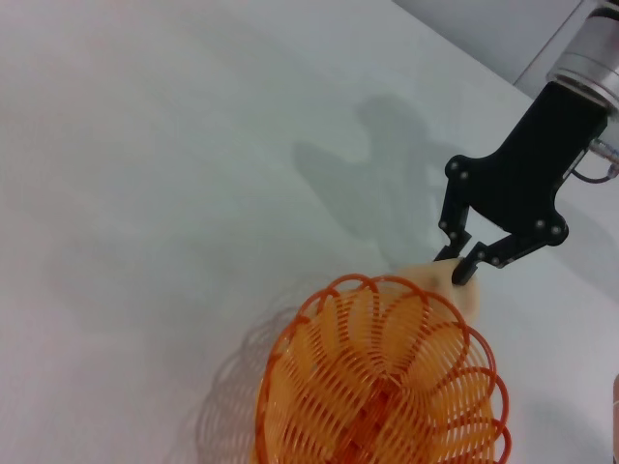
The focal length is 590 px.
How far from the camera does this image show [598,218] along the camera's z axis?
2.091ft

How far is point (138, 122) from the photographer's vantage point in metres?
0.42

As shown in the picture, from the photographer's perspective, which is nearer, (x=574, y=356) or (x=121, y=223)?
(x=121, y=223)

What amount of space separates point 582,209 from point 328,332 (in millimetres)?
427

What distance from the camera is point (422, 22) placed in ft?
2.50

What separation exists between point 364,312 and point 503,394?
0.404ft

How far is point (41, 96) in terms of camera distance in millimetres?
393

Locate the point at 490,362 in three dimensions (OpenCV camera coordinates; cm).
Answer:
(11.6, 8.0, 36.7)

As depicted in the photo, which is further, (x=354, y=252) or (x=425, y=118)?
(x=425, y=118)

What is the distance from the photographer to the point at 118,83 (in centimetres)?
43.5

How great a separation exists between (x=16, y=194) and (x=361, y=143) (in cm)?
29.2

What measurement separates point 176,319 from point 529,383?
25.9 cm

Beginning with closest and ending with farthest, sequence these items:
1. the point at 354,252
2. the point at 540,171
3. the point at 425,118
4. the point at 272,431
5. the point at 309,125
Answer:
the point at 272,431 < the point at 540,171 < the point at 354,252 < the point at 309,125 < the point at 425,118

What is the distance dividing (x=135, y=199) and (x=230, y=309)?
9.4 cm

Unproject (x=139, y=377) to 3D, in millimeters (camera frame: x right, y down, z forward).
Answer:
(-83, 72, 300)

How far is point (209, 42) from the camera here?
524 millimetres

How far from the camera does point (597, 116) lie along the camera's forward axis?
328 millimetres

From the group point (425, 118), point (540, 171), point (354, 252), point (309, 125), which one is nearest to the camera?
point (540, 171)

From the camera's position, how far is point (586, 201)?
653 millimetres

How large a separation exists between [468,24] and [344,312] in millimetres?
535

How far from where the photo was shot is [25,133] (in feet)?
1.20

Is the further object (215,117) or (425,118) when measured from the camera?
(425,118)

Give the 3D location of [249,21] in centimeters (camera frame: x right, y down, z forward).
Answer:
(-5.3, -20.7, 57.7)
